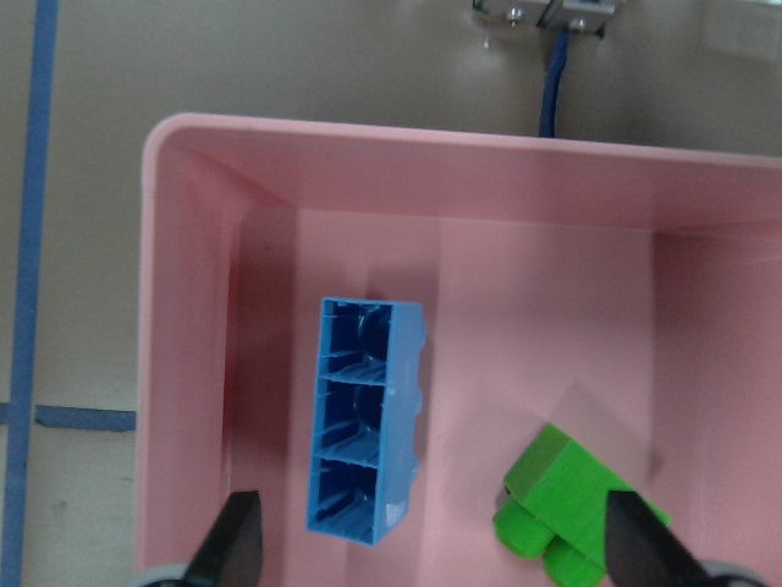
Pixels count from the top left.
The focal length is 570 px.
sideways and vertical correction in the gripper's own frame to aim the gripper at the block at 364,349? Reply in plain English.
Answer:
Aligning the claw with the block at 364,349 in the gripper frame takes 2.7 centimeters to the left and 2.1 centimeters up.
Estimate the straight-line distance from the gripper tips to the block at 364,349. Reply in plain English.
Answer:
The Euclidean distance from the gripper fingertips to the block at 364,349 is 11.1 centimeters.
